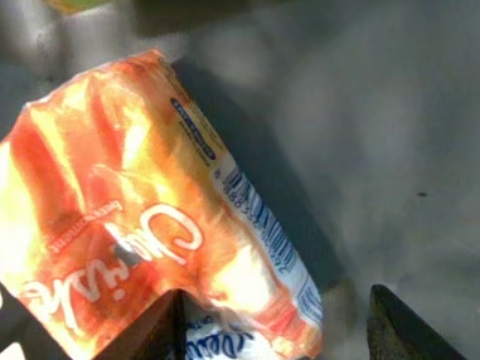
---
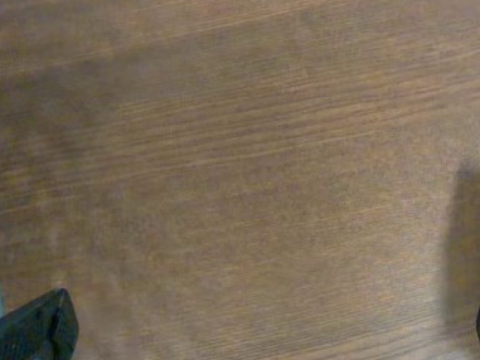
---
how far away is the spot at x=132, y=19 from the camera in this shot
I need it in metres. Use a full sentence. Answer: Measured from the camera, the spot at x=132, y=19 is 0.330 metres away.
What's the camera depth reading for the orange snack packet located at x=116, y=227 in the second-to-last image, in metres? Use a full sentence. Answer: The orange snack packet located at x=116, y=227 in the second-to-last image lies at roughly 0.081 metres from the camera.
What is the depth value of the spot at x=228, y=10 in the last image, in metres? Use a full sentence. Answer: Looking through the camera, the spot at x=228, y=10 in the last image is about 0.316 metres away.
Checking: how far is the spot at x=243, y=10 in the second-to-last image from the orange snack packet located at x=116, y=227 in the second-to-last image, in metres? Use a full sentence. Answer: The distance from the spot at x=243, y=10 in the second-to-last image to the orange snack packet located at x=116, y=227 in the second-to-last image is 0.053 metres.
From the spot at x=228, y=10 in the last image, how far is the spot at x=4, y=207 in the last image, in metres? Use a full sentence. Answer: Taking depth into account, the spot at x=228, y=10 in the last image and the spot at x=4, y=207 in the last image are 0.229 metres apart.
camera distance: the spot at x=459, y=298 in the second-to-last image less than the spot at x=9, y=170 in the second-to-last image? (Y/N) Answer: N
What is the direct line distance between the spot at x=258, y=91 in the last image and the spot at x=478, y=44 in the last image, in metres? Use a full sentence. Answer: Going straight from the spot at x=258, y=91 in the last image to the spot at x=478, y=44 in the last image covers 0.165 metres.
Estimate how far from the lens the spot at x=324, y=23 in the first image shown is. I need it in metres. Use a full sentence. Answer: The camera is separated from the spot at x=324, y=23 in the first image shown by 0.087 metres.
